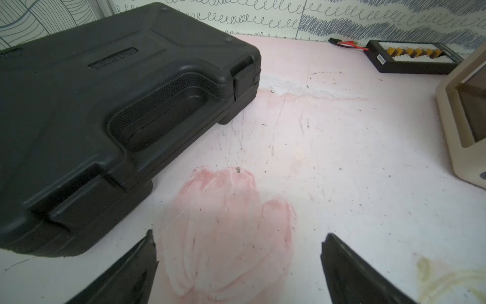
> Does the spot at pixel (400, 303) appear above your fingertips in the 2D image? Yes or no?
no
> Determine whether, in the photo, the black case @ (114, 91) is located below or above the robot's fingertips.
above
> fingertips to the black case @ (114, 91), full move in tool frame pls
left by 99 mm, then up by 65 mm, then forward by 76 mm
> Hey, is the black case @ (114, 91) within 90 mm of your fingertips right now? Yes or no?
no
